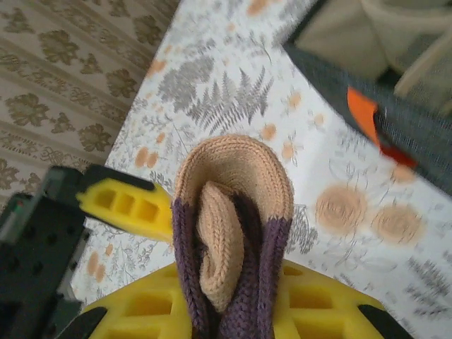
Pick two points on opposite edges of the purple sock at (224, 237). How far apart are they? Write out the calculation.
True size ≈ 2.9 cm
Endpoints: (174, 237), (287, 237)
Size in pixels = 287 - 174 = 113 px
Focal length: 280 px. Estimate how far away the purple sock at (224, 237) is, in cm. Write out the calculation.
Depth = focal length × true size / size in pixels = 280 × 2.9 / 113 = 7.2 cm
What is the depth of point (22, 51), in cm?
51.1
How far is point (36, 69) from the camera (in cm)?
53.1
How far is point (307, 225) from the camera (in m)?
0.235
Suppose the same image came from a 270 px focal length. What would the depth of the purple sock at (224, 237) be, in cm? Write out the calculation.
Depth = focal length × true size / size in pixels = 270 × 2.9 / 113 = 6.9 cm
